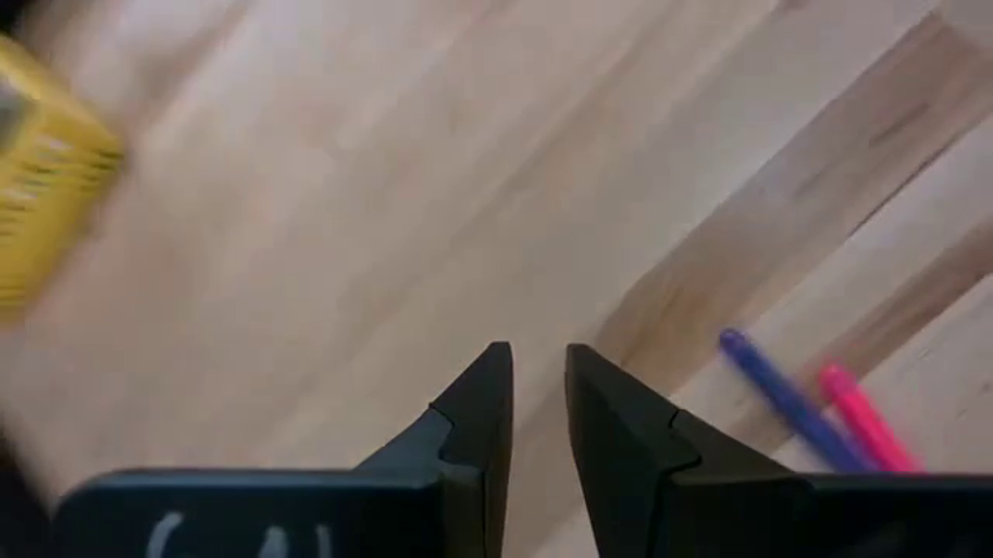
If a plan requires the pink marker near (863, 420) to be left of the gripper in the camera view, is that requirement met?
no
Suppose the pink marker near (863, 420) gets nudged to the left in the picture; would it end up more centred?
yes
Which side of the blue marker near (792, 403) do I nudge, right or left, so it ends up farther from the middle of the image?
left
